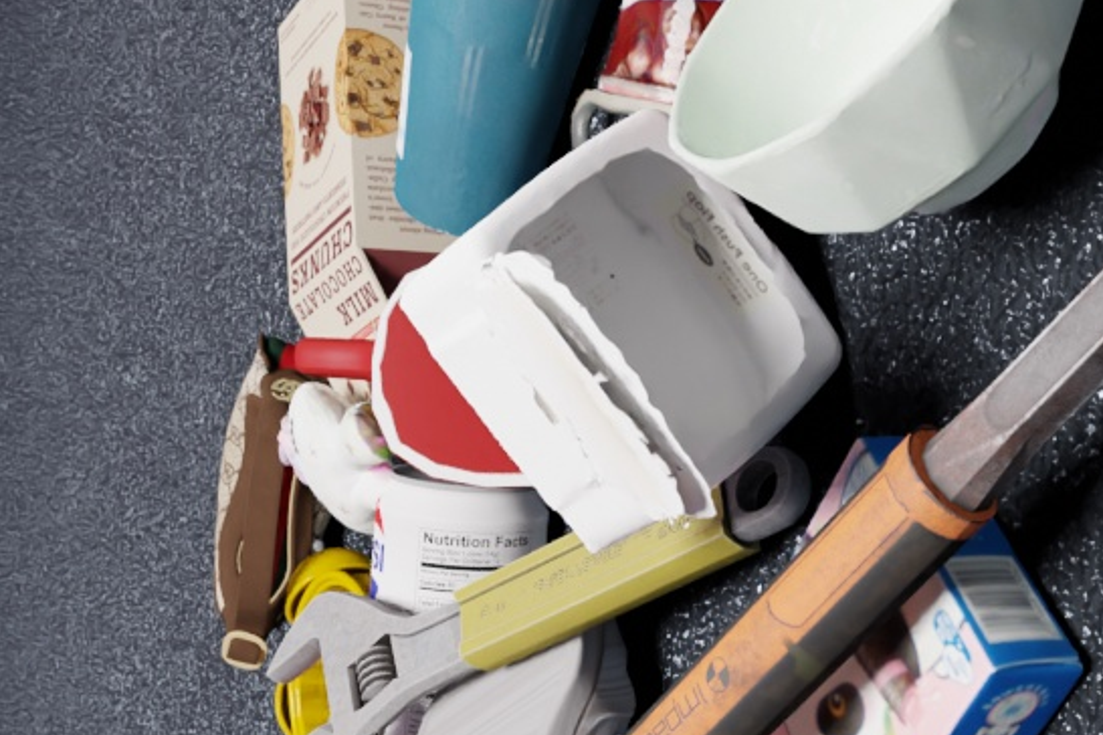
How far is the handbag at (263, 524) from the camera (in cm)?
94.7
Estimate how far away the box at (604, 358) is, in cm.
52.3
